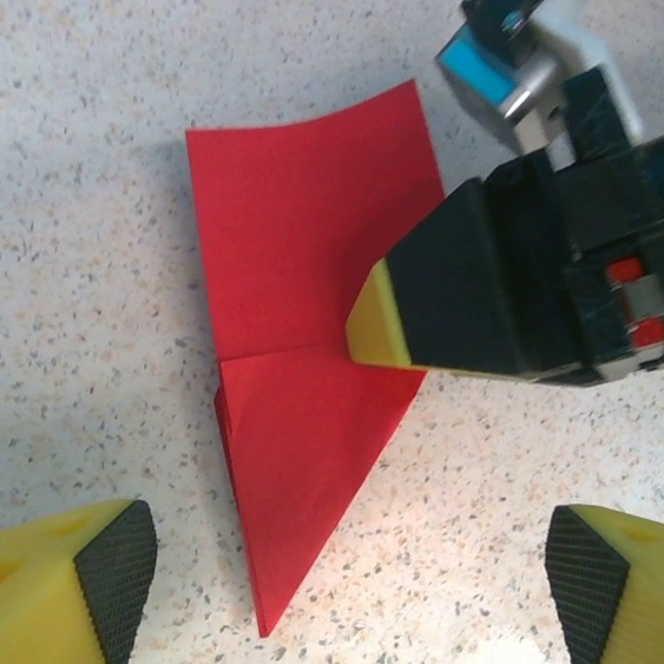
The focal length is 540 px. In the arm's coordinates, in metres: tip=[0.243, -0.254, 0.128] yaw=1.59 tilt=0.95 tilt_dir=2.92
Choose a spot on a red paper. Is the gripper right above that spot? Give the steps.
Red paper: pixel (302, 204)
Where the gripper would land: (252, 555)
Offset right in the image ≈ 0.009 m
Offset up in the image ≈ 0.149 m
Image right, in the arm's axes = (cos(yaw), sin(yaw)) = (cos(1.59), sin(1.59)) = (-0.019, 1.000)
Image up, in the arm's axes = (-sin(yaw), cos(yaw)) = (-1.000, -0.019)
Move = offset right * image right + offset up * image up = 0.009 * (-0.019, 1.000) + 0.149 * (-1.000, -0.019) = (-0.149, 0.006) m
Goal = tip + move = (0.243, -0.254) + (-0.149, 0.006) = (0.094, -0.248) m
Length of the move = sqrt((-0.149)^2 + 0.006^2) = 0.149 m
Lined up (within 0.02 m)? 0.149 >= 0.02, so no
